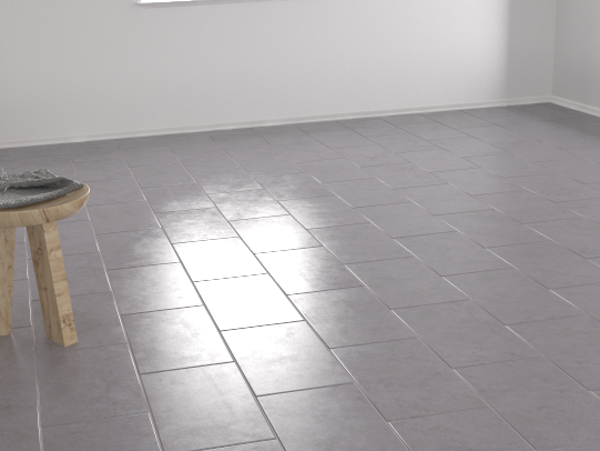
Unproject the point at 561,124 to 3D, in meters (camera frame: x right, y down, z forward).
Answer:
(1.67, -0.64, 6.42)

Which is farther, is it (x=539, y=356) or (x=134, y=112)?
(x=134, y=112)

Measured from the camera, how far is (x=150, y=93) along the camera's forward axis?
638cm

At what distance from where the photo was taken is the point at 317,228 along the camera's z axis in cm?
439

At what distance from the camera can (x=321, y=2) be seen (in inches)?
258

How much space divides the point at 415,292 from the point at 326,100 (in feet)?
11.0

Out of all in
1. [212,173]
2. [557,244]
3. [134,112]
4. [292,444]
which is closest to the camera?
[292,444]

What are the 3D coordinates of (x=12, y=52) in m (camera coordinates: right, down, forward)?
(-1.80, -1.08, 6.07)

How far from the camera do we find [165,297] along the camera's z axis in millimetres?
3600

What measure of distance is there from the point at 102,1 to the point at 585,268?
12.0 feet

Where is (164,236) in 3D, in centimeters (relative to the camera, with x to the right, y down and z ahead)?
(-60, 5, 432)

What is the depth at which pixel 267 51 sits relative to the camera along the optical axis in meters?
6.53

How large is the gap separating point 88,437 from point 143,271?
133cm

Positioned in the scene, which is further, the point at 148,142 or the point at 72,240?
the point at 148,142

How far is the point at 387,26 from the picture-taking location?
265 inches

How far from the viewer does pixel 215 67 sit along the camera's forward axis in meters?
6.46

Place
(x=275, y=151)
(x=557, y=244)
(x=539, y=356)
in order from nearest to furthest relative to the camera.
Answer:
(x=539, y=356), (x=557, y=244), (x=275, y=151)

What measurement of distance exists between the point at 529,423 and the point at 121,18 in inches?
172

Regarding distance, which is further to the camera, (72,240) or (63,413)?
(72,240)

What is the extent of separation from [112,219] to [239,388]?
1925mm

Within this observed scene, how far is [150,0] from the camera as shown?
20.5 feet

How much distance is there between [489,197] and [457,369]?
1.97 meters

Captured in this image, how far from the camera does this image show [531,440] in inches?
101
